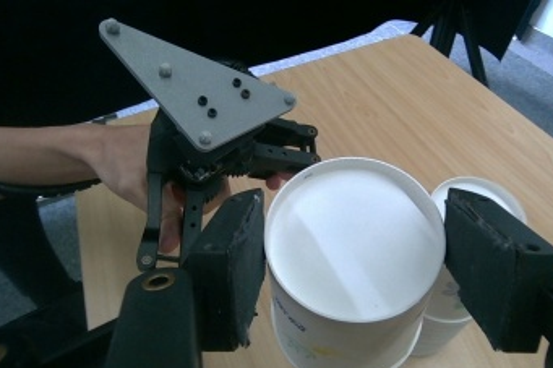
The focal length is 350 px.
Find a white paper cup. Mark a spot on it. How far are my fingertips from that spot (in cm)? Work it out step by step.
Where the fingertips would meet: at (351, 214), depth ≈ 11.2 cm
White paper cup: at (355, 247), depth ≈ 9.5 cm
Ahead = object depth − fingertip depth = 9.5 − 11.2 = -1.7 cm
Right of the fingertips ≈ 0.0 cm
Down from the fingertips ≈ 0.8 cm
Total distance = √(ahead² + right² + down²) = √((-1.7)² + 0.0² + 0.8²) = 1.9 cm
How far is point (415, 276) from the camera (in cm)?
9.0
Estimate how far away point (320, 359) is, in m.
0.10
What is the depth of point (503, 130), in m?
0.49
